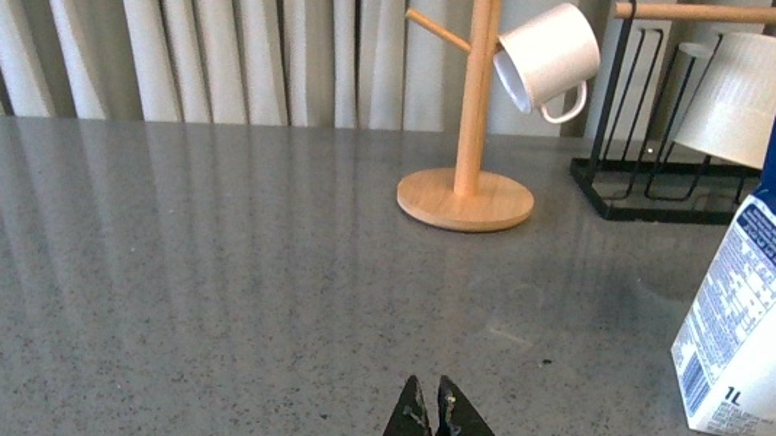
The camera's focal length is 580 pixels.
Width-wise, the small plain white cup at <549, 57> comes in at nine centimetres.
The segment joining the small plain white cup at <549, 57> and the milk at <766, 270> has a length of twenty-six centimetres.
